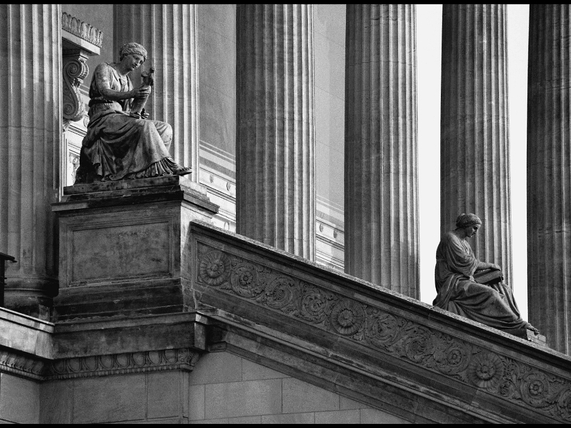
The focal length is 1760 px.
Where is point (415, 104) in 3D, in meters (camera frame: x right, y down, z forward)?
(4.24, -3.59, 57.27)

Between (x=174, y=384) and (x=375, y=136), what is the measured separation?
21343mm

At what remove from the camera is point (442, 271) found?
4999 cm

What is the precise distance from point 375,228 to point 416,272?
1899mm

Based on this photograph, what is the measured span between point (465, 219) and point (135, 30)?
1077cm

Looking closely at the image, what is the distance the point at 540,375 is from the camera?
36679 millimetres

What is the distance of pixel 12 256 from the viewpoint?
38163 millimetres

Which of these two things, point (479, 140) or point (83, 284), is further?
point (479, 140)

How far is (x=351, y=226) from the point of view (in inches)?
2210

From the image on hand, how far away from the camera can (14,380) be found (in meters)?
36.4

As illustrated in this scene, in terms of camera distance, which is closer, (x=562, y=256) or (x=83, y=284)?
(x=83, y=284)

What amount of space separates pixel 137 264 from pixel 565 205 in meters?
25.2

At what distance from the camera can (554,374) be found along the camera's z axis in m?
36.7

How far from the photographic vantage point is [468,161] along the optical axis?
58.2 metres

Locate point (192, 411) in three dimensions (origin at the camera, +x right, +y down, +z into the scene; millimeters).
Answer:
(-1949, 4115, 36649)

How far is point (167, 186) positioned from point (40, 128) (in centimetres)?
374

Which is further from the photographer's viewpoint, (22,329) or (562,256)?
(562,256)

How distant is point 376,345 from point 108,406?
226 inches

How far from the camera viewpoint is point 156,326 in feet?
120

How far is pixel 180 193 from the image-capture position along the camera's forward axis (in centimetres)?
3733

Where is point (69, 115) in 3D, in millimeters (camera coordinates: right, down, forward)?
(-7865, -3580, 63968)
